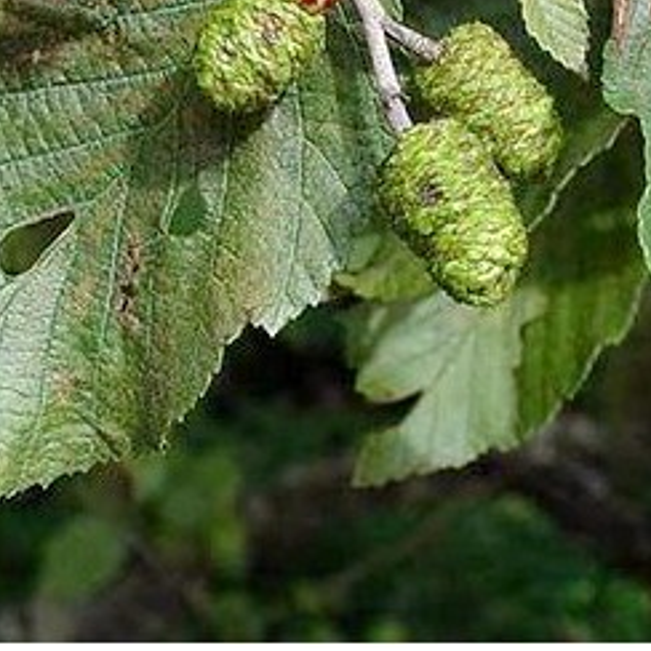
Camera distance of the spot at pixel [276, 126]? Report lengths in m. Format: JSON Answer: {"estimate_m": 0.378}
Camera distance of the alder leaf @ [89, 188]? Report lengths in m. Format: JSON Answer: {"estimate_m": 0.385}
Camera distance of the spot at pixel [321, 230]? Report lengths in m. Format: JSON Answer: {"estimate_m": 0.378}
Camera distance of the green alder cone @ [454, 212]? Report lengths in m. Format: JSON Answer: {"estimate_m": 0.348}
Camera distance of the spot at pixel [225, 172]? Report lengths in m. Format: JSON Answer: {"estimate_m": 0.380}
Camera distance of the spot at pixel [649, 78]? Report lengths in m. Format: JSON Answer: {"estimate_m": 0.376}
